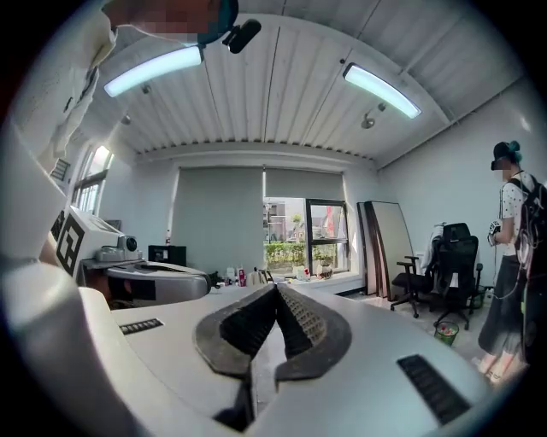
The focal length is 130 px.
farther from viewpoint the spot at pixel [162, 190] vs the spot at pixel [366, 164]	the spot at pixel [366, 164]
distance between the spot at pixel [311, 219] and the spot at pixel [349, 118]	2.0 m
the spot at pixel [255, 112] depth value	1.7 m
the spot at pixel [246, 230] observed depth	2.3 m
the spot at pixel [296, 135] compared to the spot at pixel [349, 118], nearer	the spot at pixel [349, 118]
